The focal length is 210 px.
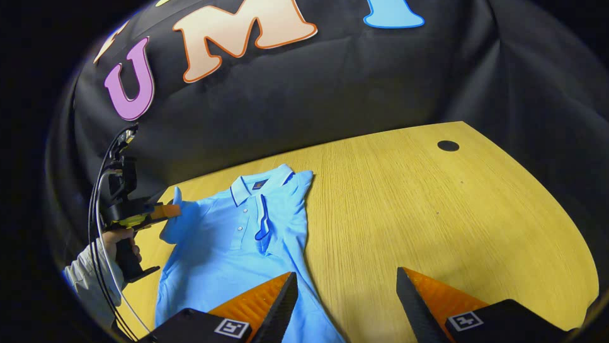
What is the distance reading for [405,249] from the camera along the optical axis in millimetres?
231

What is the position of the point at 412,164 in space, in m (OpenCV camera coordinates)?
(0.226, -0.021, 0.380)

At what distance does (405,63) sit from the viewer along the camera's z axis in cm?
40.3

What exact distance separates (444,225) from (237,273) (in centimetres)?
34.4

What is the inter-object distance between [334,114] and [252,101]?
0.733ft

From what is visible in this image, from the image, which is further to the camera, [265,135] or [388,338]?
[265,135]

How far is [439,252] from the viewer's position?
204 mm

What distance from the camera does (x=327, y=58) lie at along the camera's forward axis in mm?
418

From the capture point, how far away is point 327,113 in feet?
1.679

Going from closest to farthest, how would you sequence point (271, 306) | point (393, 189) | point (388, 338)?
point (271, 306), point (388, 338), point (393, 189)

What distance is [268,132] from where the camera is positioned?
554mm

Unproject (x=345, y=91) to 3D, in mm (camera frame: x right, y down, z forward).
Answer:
(94, -234, 469)

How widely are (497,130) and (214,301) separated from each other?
976mm

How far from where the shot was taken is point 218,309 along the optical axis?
0.079m

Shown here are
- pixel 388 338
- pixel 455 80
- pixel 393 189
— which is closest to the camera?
pixel 388 338

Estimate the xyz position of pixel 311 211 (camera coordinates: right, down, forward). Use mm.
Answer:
(12, 82, 361)

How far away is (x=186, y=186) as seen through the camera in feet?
2.119

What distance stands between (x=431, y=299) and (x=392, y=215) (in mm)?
228

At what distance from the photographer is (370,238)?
0.269m

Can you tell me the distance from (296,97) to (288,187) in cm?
25.8

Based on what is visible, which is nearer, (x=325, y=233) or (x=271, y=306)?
(x=271, y=306)

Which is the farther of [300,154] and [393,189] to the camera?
[300,154]

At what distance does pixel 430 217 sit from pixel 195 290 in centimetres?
43.7
